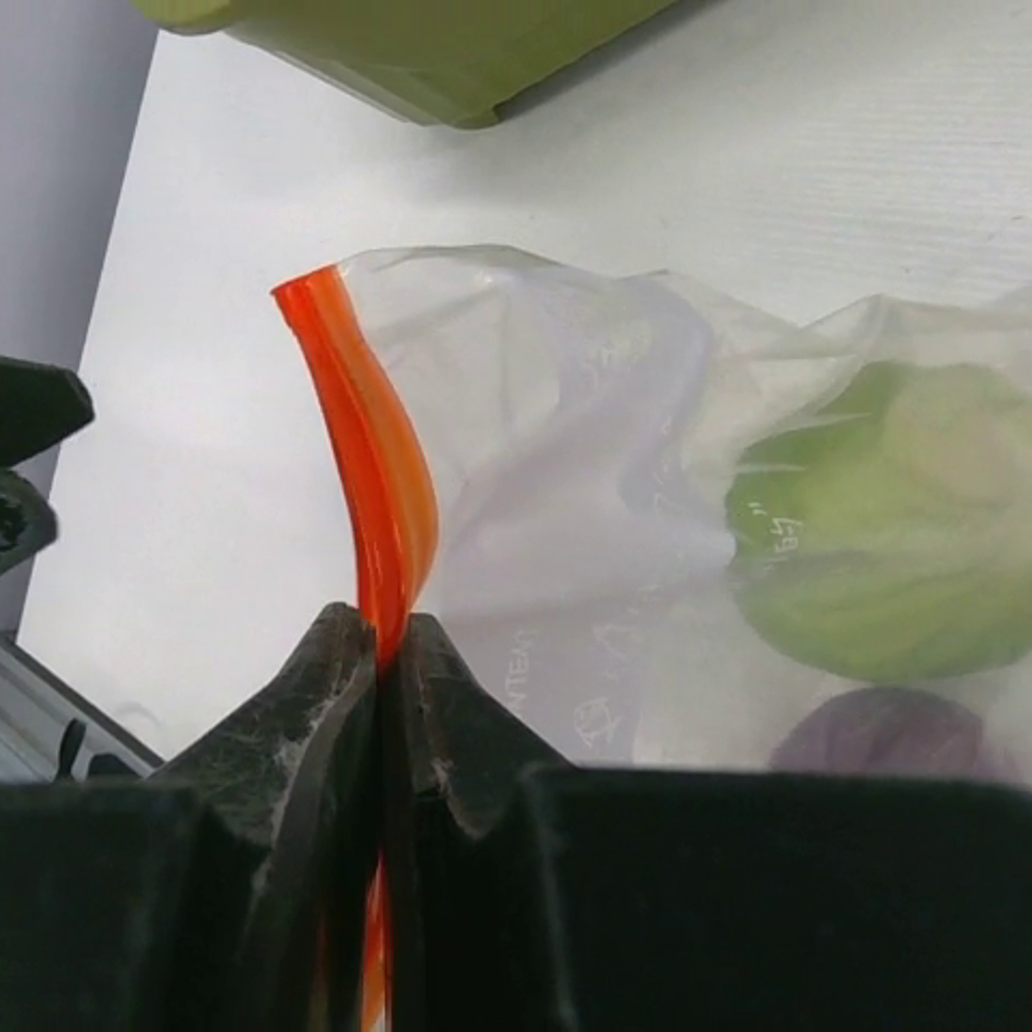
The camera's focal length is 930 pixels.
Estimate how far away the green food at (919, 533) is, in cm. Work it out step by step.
True size ≈ 10.4 cm
Endpoints: (827, 403), (1009, 661)
Apparent size = √((1009 − 827)² + (661 − 403)²) = 316 px
Depth = focal length × true size / apparent size = 930 × 10.4 / 316 = 30.6 cm
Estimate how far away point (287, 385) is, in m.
0.53
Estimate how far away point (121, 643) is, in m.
0.61
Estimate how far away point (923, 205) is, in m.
0.33
